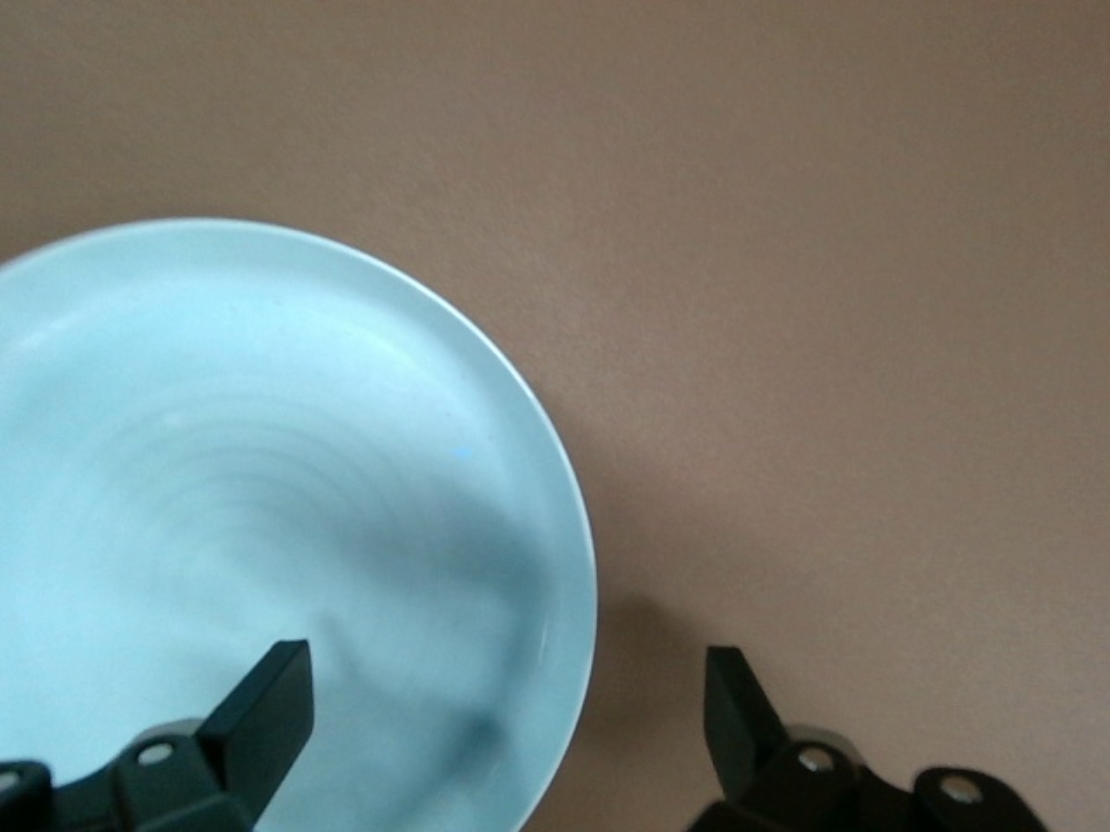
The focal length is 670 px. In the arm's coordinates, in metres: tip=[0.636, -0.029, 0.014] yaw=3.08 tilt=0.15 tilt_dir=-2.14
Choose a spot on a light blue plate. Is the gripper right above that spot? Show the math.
Light blue plate: at (264, 442)
Spot straight below the gripper: (514, 643)
Gap right in the picture ≈ -0.065 m
Gap up in the picture ≈ 0.054 m
Picture right, in the arm's axes = (cos(yaw), sin(yaw)) = (cos(3.08), sin(3.08)) = (-0.998, 0.062)
Picture up, in the arm's axes = (-sin(yaw), cos(yaw)) = (-0.062, -0.998)
Move = gap right × picture right + gap up × picture up = -0.065 × (-0.998, 0.062) + 0.054 × (-0.062, -0.998) = (0.062, -0.058) m
Target = tip + move = (0.636, -0.029) + (0.062, -0.058) = (0.698, -0.087) m
Distance to move = √(0.062² + (-0.058)²) = 0.085 m
Lined up (within 0.02 m)? 0.085 ≥ 0.02, so no
